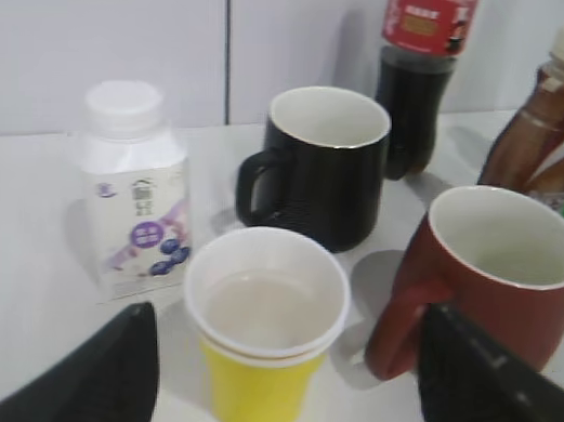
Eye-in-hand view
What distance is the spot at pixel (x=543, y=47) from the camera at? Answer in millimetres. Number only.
538

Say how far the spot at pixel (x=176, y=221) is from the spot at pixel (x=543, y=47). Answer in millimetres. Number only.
433

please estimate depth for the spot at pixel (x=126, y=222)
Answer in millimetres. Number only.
291

